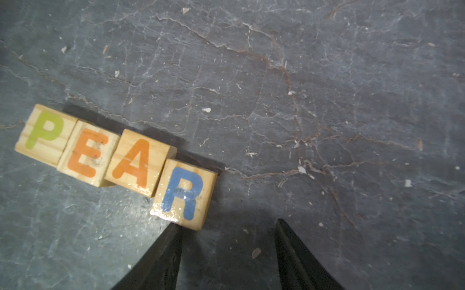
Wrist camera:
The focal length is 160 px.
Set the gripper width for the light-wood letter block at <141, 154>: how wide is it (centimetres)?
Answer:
3.0 centimeters
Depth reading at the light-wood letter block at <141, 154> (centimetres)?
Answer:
9.4 centimeters
